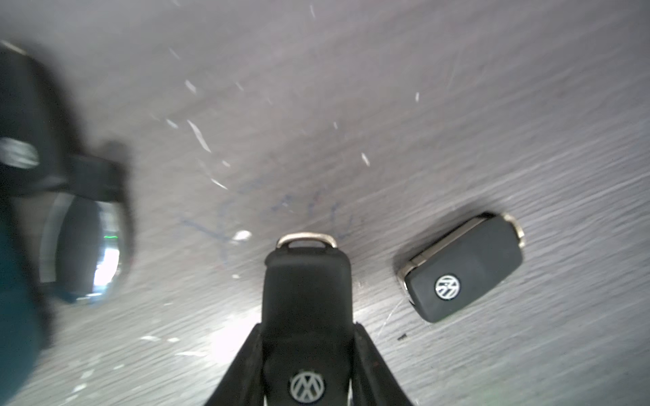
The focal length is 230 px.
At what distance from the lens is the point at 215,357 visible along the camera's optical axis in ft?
0.45

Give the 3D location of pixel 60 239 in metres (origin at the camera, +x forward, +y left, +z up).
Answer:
(0.115, 0.130, -0.017)

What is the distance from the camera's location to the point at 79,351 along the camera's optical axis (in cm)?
13.6

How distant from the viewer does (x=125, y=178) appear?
0.13 meters

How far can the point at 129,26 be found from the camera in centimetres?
12.0

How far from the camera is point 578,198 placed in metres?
0.13

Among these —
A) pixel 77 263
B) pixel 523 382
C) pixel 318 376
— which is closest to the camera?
pixel 318 376

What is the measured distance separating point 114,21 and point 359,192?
15.6cm

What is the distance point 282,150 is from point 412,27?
0.09 metres

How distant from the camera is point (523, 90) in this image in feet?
0.41

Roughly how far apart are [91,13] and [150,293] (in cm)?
14.5

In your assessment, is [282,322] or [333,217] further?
[333,217]

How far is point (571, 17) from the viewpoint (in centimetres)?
12.1

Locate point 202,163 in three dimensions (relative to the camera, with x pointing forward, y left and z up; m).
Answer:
(0.127, 0.063, 0.021)

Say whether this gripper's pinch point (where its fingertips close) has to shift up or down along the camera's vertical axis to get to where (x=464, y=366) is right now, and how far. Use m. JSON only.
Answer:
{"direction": "down", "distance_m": 0.042}

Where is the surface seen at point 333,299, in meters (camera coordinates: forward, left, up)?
(0.081, -0.006, -0.032)

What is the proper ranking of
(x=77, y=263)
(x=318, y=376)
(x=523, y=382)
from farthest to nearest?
(x=523, y=382)
(x=77, y=263)
(x=318, y=376)

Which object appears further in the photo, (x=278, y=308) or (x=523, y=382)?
(x=523, y=382)

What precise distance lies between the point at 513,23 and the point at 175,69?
18.3 centimetres

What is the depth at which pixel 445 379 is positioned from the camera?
0.14 m

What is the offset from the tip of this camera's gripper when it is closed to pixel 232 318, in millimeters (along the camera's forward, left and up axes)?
(39, 50, -12)

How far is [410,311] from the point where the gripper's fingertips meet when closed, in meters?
0.07

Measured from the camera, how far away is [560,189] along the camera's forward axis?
0.13 m

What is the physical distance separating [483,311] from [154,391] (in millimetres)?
204

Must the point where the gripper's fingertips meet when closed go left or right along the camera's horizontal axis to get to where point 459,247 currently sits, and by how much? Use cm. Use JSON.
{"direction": "right", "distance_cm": 7.4}
